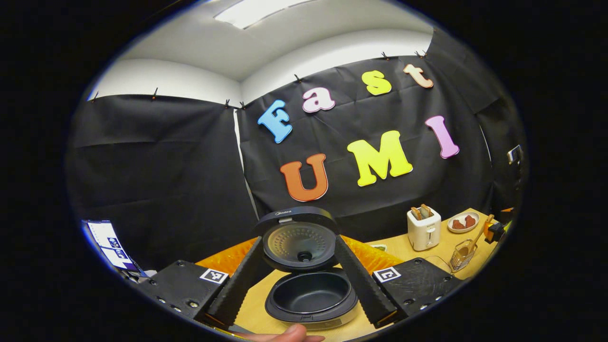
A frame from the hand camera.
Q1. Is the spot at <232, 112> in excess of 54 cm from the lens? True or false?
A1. true

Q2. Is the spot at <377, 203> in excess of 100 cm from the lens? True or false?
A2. false

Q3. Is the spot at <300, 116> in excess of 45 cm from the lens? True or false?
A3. true

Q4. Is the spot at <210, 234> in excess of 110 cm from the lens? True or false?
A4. false

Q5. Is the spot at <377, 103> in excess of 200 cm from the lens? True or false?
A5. false

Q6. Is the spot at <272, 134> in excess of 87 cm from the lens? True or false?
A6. true

